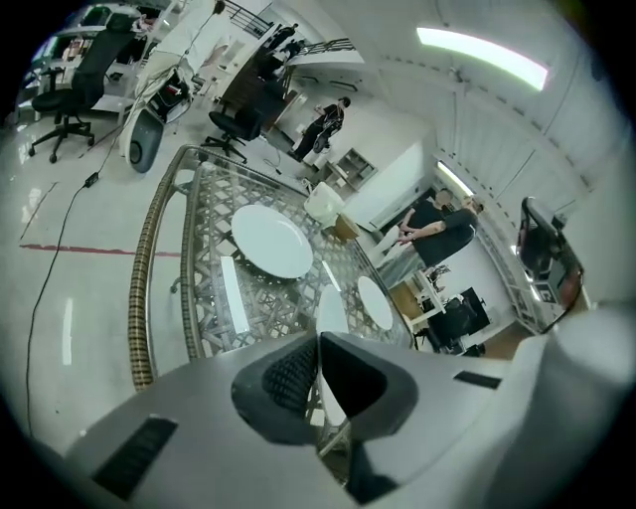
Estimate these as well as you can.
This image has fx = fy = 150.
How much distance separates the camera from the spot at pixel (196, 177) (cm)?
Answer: About 21.4 centimetres.
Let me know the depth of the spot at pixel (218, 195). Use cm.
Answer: About 23.2 centimetres.
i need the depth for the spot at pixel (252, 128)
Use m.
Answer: About 1.312 metres.
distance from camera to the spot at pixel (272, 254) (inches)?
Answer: About 8.9 inches.
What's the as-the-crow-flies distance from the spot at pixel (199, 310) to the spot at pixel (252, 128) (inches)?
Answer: About 79.2 inches.
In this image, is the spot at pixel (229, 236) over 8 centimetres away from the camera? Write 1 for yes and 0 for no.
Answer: 1
